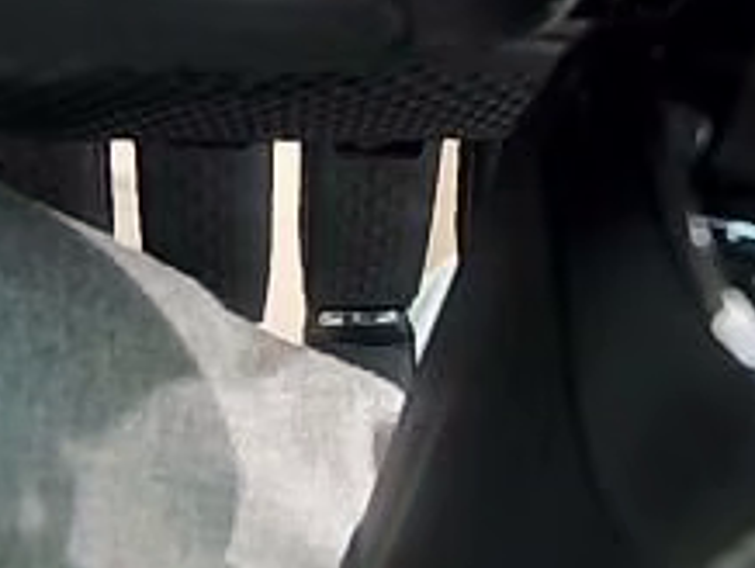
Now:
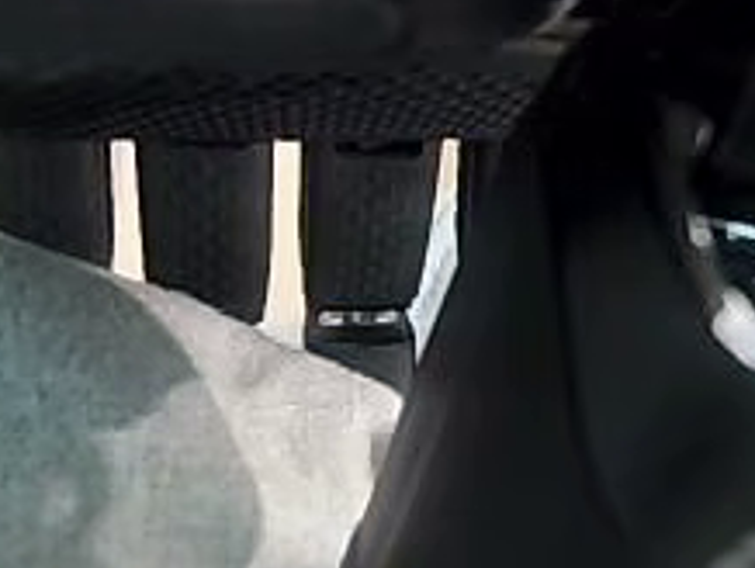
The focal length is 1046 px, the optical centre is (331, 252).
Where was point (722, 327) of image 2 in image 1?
on the gripper
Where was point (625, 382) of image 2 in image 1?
on the gripper
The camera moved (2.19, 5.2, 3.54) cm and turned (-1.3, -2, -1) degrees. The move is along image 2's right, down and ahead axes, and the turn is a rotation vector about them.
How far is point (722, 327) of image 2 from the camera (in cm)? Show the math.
In image 1: it moves with the camera, so can't triangulate
Depth ~ 5.9 cm
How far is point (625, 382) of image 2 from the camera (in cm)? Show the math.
In image 1: it moves with the camera, so can't triangulate
Depth ~ 6.3 cm
